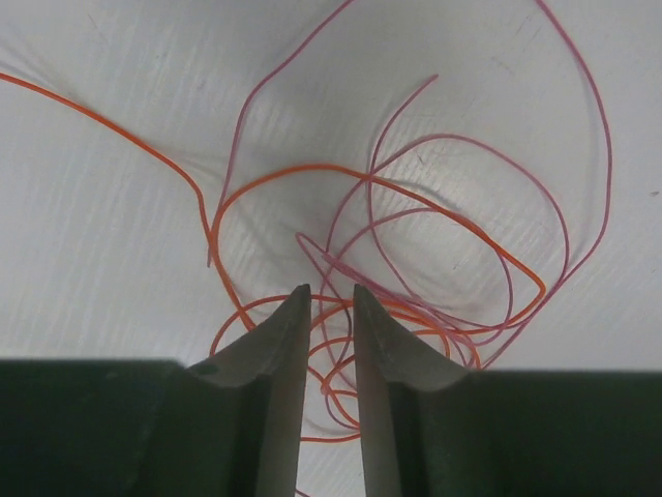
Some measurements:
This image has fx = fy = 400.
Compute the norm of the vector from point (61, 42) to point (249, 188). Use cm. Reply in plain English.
I'd say 8.0 centimetres.
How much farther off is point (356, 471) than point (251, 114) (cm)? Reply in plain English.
By about 6.1 centimetres.
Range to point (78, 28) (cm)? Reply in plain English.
Depth: 13.7 centimetres.
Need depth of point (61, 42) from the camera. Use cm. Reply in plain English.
Its depth is about 13.8 centimetres.
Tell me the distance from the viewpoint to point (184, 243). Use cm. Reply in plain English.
The camera is 16.4 centimetres from point (184, 243).
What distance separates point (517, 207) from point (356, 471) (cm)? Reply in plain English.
Roughly 15.4 centimetres.
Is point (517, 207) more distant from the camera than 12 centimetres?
yes
